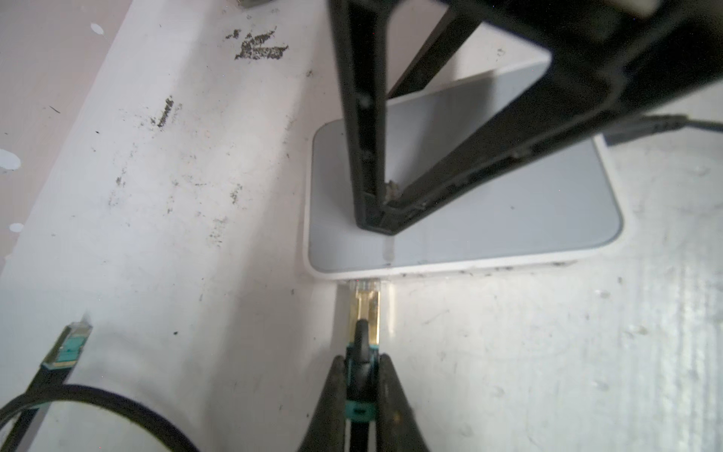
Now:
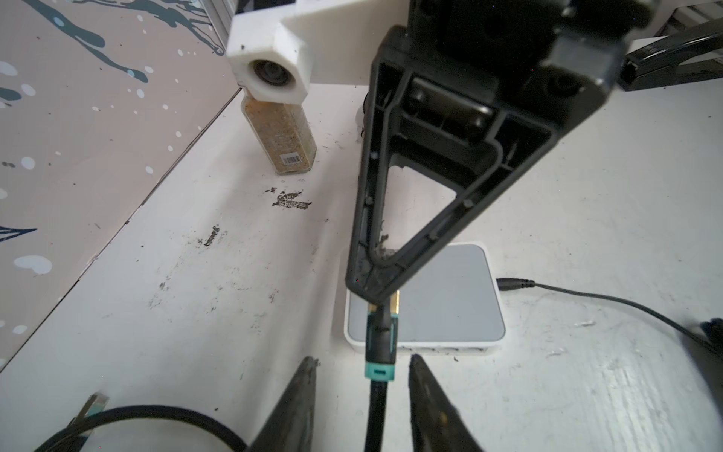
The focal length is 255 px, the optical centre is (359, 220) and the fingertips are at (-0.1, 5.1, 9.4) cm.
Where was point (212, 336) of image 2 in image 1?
[169, 246]
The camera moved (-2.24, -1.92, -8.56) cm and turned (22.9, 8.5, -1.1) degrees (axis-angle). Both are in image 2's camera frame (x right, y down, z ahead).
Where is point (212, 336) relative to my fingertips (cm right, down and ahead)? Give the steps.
Match in image 1: (169, 246)
Lens distortion: small
Corrected for the turn = (169, 246) rotated by (-22.9, -8.5, 1.1) degrees = (65, 368)
Parallax in x = 65 - 212 = -147 px
Pixels from centre = 65 - 359 = -294 px
Depth = (focal length * move right - pixels from centre * move ahead) / parallax = (255 * (-2.24) - (-294) * (-8.56)) / (-147) = (-571.2 - 2516.64) / (-147) = -3087.84 / (-147) = 21.0 cm
Right of the camera ~ -12.2 cm
Down from the camera ~ 9.0 cm
Offset = (right, down, depth) - fingertips = (-12.2, 9.0, 21.0) - (-0.1, 5.1, 9.4) = (-12.1, 3.9, 11.6) cm
Would closing now pinch that exact spot? no
